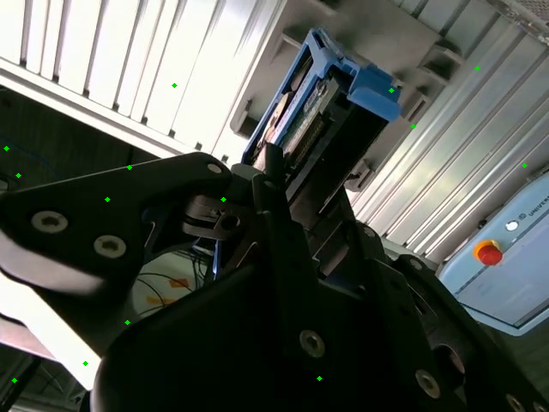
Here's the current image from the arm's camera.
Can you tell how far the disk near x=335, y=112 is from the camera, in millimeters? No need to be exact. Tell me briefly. It's 130 millimeters away.
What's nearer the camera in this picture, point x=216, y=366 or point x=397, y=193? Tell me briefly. Should be point x=216, y=366.
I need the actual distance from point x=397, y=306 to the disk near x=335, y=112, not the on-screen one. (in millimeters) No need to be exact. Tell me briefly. They're about 76 millimeters apart.
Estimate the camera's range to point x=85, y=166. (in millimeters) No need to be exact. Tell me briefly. Depth: 1428 millimeters.
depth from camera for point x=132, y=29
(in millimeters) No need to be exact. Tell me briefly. The depth is 396 millimeters.
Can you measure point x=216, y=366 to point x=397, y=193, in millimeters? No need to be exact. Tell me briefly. Looks like 478 millimeters.
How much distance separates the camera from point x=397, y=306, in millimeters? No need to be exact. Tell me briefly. Its depth is about 86 millimeters.
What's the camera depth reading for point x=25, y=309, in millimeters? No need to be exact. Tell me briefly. Close to 69 millimeters.
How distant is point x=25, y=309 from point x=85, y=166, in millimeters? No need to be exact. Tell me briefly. roughly 1559 millimeters
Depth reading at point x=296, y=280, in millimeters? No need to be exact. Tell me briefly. Somewhere near 80 millimeters.
